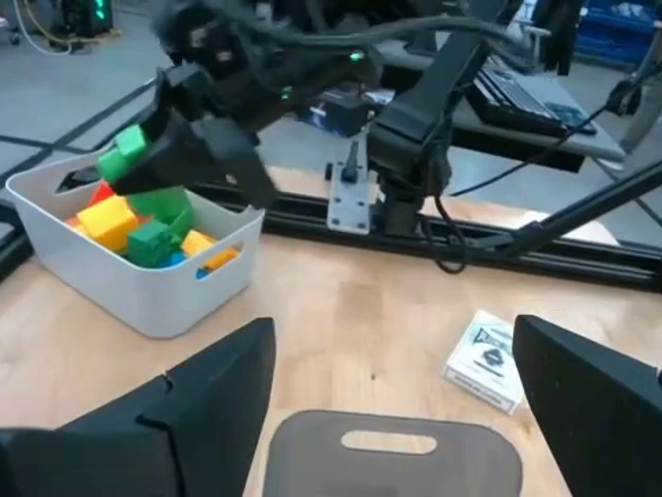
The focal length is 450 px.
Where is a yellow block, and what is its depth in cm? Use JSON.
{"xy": [109, 221], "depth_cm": 37.8}
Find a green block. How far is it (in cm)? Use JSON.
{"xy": [149, 240], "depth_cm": 37.0}
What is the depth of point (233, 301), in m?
0.422
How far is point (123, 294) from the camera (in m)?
0.349
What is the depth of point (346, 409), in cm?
34.8
